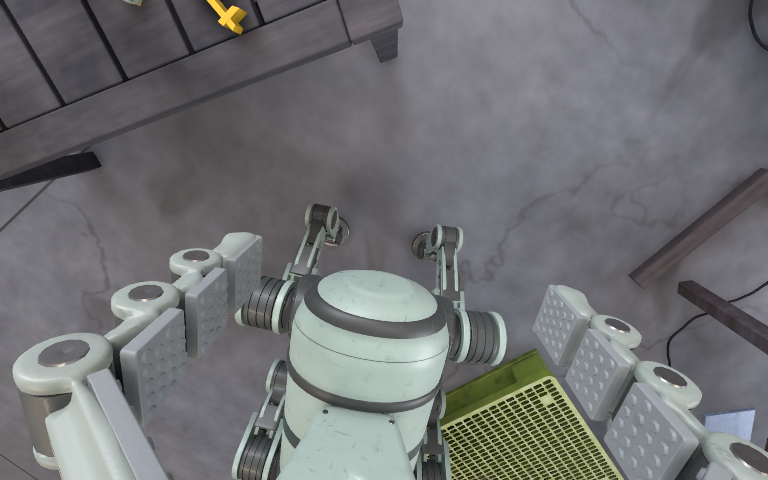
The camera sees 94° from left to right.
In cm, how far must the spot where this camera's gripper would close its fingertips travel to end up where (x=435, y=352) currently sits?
41.7

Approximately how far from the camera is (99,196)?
41.04 inches

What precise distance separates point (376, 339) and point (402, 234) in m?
0.580

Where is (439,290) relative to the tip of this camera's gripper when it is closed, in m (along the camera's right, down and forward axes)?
(0.115, 0.093, 0.642)

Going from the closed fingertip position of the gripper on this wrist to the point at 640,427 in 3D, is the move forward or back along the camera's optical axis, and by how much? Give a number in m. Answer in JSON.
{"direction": "back", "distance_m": 0.057}

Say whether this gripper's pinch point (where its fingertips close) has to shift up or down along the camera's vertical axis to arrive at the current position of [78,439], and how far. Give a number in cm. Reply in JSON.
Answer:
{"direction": "down", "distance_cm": 1.7}

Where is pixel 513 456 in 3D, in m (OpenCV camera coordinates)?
(0.429, 0.717, 1.187)

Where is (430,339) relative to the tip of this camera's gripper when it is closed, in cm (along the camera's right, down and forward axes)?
(6.0, 12.8, 37.6)

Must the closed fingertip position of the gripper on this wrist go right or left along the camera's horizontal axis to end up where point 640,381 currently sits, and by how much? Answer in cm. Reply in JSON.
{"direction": "right", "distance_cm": 6.3}

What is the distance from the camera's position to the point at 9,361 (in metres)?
1.278

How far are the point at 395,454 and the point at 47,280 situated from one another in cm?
129.7

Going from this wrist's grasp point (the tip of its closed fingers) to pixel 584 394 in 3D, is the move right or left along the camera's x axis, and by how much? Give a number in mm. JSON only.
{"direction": "right", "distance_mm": 56}

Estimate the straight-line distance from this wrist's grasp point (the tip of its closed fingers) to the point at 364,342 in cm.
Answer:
37.3

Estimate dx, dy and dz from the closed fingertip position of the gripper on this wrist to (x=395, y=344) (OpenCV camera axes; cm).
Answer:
(0.8, 12.8, 35.4)

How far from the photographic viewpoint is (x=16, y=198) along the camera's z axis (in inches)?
41.45

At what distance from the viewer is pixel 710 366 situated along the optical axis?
1.188 metres

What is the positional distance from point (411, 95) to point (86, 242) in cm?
106.6

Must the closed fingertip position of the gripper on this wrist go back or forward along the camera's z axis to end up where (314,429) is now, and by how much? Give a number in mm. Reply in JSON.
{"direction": "forward", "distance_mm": 339}

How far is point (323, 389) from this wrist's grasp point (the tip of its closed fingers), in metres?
0.444

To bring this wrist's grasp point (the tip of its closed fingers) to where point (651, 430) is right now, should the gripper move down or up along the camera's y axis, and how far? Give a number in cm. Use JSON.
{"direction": "down", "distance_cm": 2.8}
